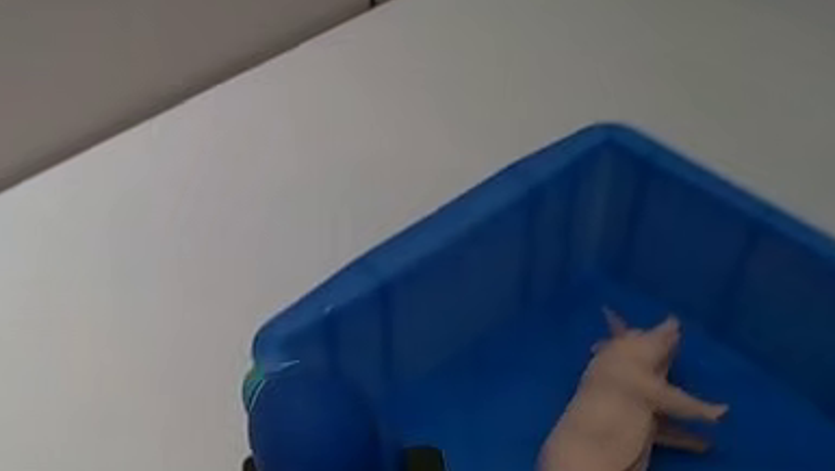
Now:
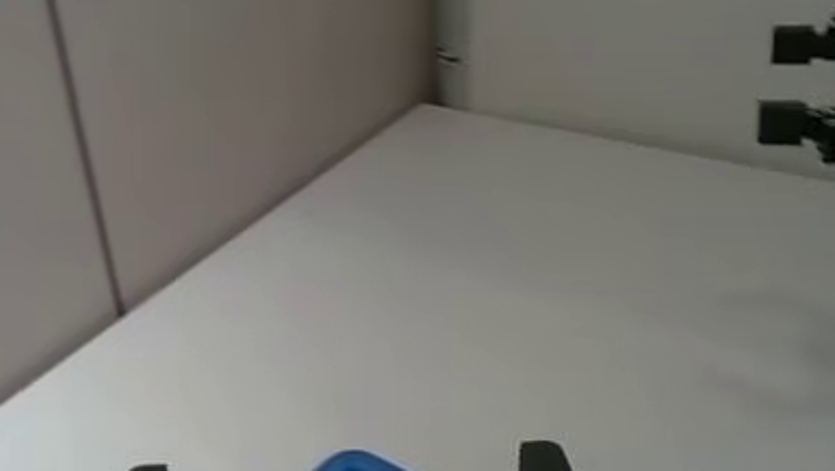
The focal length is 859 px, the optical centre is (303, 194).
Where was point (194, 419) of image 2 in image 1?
[436, 106]
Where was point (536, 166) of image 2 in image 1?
out of view
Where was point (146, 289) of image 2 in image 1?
out of view
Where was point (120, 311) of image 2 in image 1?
[373, 1]
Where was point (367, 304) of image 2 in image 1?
[639, 24]
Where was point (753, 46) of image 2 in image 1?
out of view
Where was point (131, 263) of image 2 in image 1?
out of view
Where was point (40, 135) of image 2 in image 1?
out of view
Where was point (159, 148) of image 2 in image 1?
out of view
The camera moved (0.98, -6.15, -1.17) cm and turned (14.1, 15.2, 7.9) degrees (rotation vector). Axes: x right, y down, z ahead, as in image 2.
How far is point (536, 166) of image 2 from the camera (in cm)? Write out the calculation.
In image 1: out of view, so can't triangulate
Depth by eye: about 73.8 cm
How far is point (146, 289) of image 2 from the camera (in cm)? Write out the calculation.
In image 1: out of view, so can't triangulate
Depth by eye: about 60.9 cm
